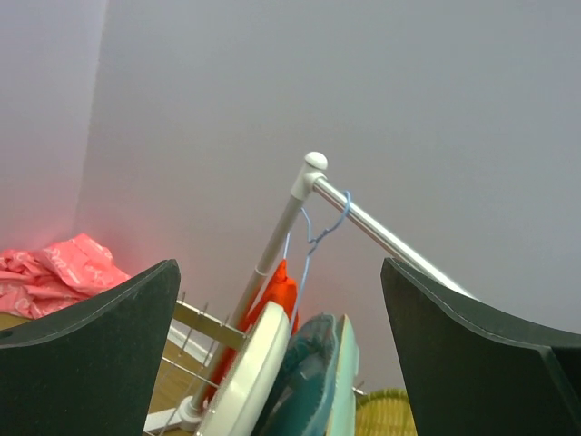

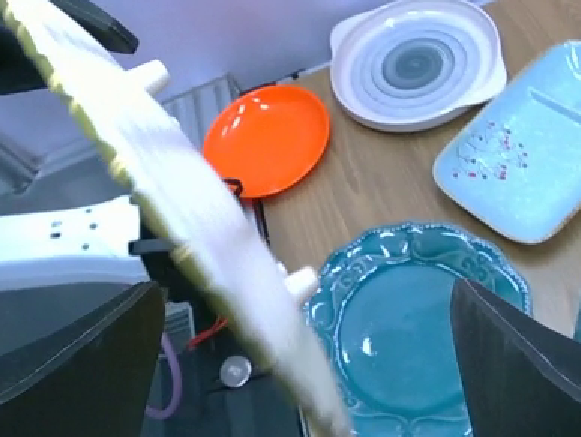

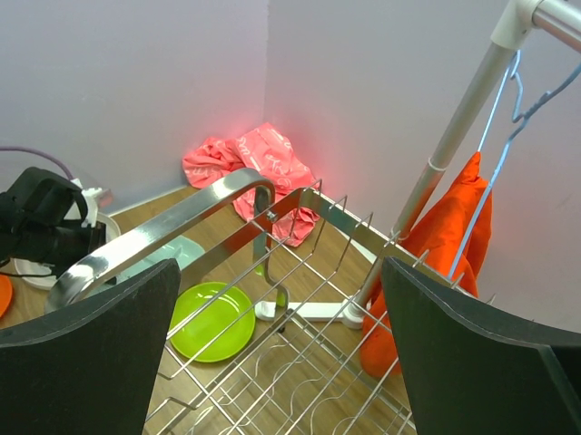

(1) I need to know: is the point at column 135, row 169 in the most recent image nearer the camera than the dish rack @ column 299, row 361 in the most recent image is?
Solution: No
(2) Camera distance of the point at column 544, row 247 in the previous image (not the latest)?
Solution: The point at column 544, row 247 in the previous image (not the latest) appears at a camera distance of 50.5 centimeters.
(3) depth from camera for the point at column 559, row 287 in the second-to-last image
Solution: The estimated depth of the point at column 559, row 287 in the second-to-last image from the camera is 48.3 centimeters.
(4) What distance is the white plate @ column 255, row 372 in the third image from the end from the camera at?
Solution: By my estimate, the white plate @ column 255, row 372 in the third image from the end is 23.4 centimeters from the camera.
